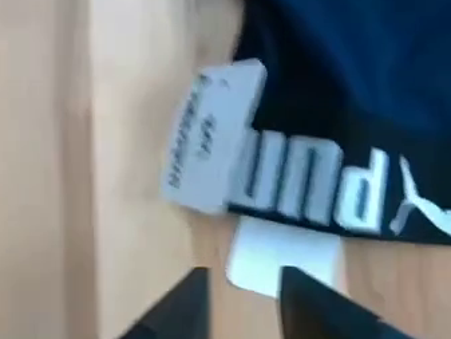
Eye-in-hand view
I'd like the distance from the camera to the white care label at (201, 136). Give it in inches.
Maybe 6.1 inches.

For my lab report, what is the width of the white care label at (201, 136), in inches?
About 1.0 inches.

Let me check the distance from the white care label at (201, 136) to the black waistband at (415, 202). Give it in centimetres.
About 7.9 centimetres, straight-line.

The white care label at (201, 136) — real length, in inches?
It's about 2.1 inches long.

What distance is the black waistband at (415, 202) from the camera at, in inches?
It's roughly 5.9 inches from the lens.

